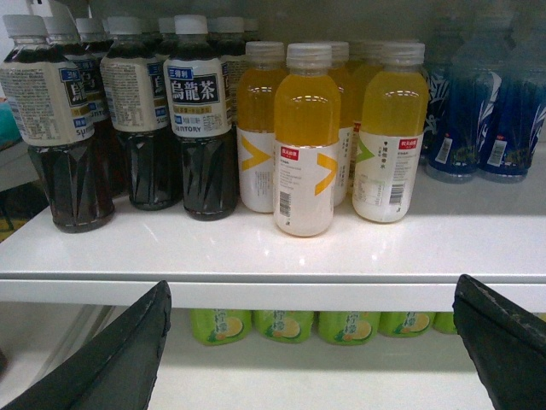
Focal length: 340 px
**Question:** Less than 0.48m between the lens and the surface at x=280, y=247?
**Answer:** yes

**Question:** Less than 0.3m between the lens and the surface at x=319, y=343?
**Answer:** no

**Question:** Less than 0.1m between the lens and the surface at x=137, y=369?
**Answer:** yes

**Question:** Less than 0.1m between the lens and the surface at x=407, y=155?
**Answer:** no

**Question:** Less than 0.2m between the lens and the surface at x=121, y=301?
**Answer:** no

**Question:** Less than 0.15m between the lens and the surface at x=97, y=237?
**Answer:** no

